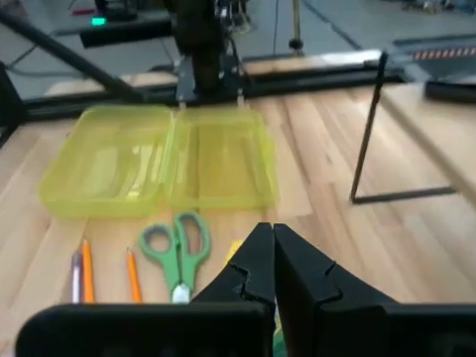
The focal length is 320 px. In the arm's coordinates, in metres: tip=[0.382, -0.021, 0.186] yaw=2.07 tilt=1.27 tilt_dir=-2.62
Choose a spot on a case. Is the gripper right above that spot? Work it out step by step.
Case: pixel (163, 163)
Going straight down, the gripper lands: below the image
Error right in the image ≈ -0.135 m
Error up in the image ≈ 0.288 m
Image right, in the arm's axes = (cos(yaw), sin(yaw)) = (cos(2.07), sin(2.07)) = (-0.479, 0.878)
Image up, in the arm's axes = (-sin(yaw), cos(yaw)) = (-0.878, -0.479)
Move = error right × image right + error up × image up = -0.135 × (-0.479, 0.878) + 0.288 × (-0.878, -0.479) = (-0.188, -0.256) m
Target = tip + move = (0.382, -0.021) + (-0.188, -0.256) = (0.194, -0.277) m
Distance to move = √((-0.188)² + (-0.256)²) = 0.318 m
Lined up (within 0.02 m)? 0.318 ≥ 0.02, so no
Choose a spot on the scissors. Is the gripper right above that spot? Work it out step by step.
Scissors: pixel (181, 247)
Going straight down, the gripper lands: below the image
Error right in the image ≈ -0.089 m
Error up in the image ≈ 0.150 m
Image right, in the arm's axes = (cos(yaw), sin(yaw)) = (cos(2.07), sin(2.07)) = (-0.479, 0.878)
Image up, in the arm's axes = (-sin(yaw), cos(yaw)) = (-0.878, -0.479)
Move = error right × image right + error up × image up = -0.089 × (-0.479, 0.878) + 0.150 × (-0.878, -0.479) = (-0.089, -0.150) m
Target = tip + move = (0.382, -0.021) + (-0.089, -0.150) = (0.293, -0.171) m
Distance to move = √((-0.089)² + (-0.150)²) = 0.174 m
Lined up (within 0.02 m)? 0.174 ≥ 0.02, so no
